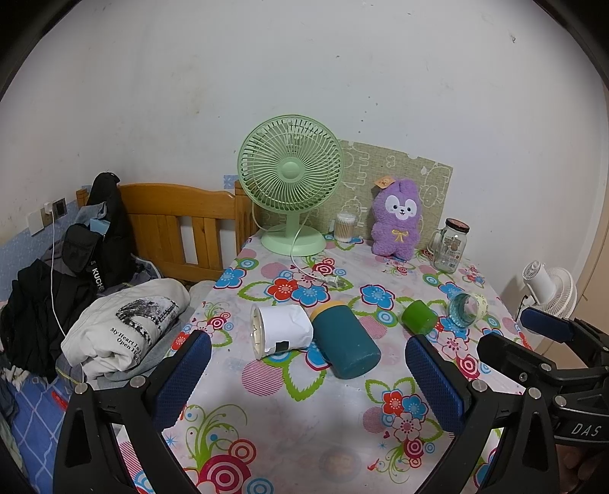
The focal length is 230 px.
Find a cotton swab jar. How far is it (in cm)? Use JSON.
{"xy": [345, 227], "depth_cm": 65.6}
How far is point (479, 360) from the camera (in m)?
0.306
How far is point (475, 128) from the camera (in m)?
0.482
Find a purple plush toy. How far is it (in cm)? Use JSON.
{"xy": [398, 219], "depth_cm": 57.5}
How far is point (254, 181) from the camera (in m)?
0.456
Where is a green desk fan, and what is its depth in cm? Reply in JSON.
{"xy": [291, 179], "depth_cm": 43.9}
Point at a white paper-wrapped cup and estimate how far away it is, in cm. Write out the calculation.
Position in the image: (280, 331)
Endpoints: (277, 305), (285, 351)
Size in the image = sqrt((285 - 277)**2 + (351 - 305)**2) = 47 px
Actual size ~ 6.4 cm
Depth = focal length * actual size / size in the image = 230 * 6.4 / 47 = 31.3 cm
